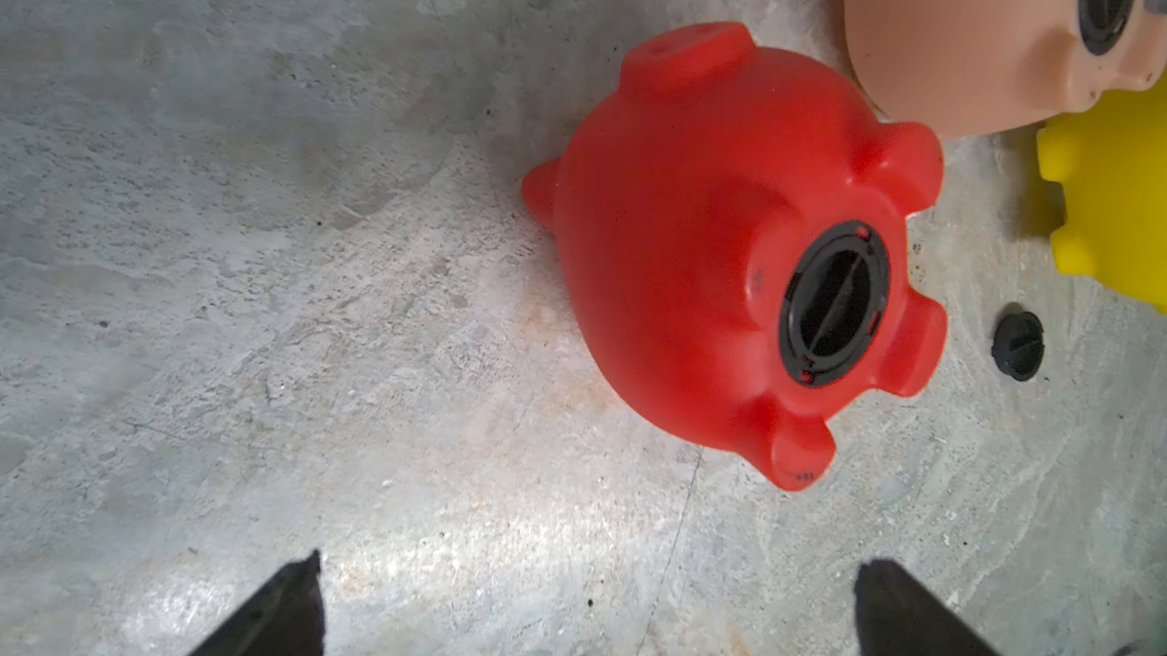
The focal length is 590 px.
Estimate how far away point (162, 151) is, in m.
0.172
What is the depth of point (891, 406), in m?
0.301
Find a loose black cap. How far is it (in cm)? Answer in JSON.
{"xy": [1018, 342], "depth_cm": 33.6}
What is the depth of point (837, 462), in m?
0.286
